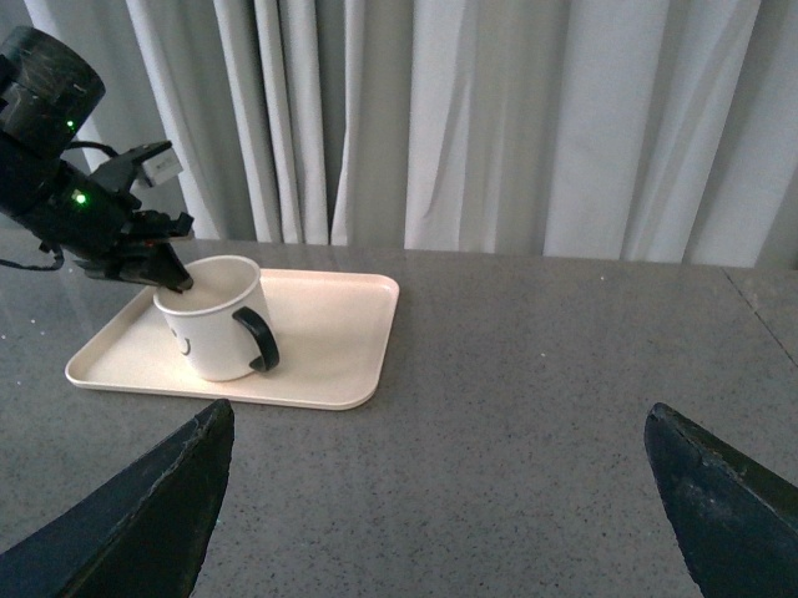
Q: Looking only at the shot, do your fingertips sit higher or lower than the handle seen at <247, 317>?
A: Lower.
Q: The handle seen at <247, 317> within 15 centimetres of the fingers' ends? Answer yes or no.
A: No.
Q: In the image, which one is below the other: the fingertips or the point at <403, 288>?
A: The fingertips.
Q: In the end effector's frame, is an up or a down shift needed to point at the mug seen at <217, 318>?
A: Down.
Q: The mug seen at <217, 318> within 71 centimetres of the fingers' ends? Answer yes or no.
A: Yes.
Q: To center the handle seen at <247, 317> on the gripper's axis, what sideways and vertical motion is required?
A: Left by 13.7 centimetres and down by 14.9 centimetres.
